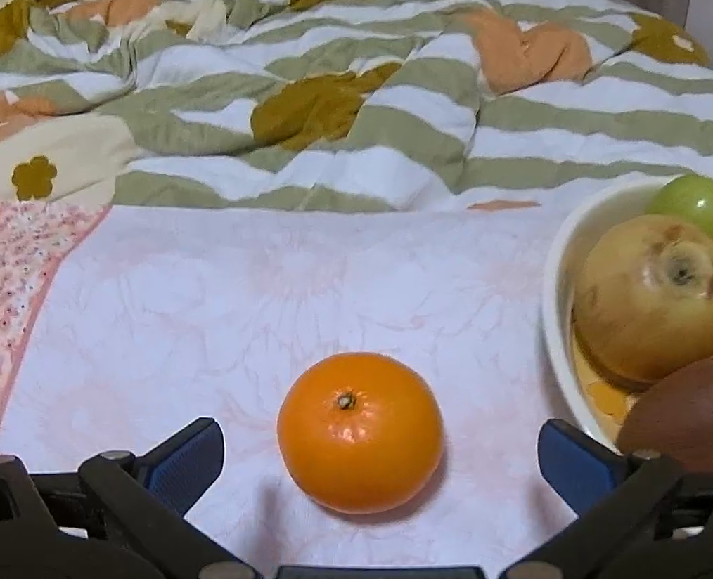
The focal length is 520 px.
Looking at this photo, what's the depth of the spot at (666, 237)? 17.9 cm
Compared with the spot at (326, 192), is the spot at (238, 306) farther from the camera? No
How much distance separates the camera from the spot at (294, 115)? 62.7 cm
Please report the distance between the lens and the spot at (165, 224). 31.1 cm
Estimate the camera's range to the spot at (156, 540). 6.5 cm
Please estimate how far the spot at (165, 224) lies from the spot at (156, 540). 27.3 cm
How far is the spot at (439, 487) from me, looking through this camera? 19.3 cm
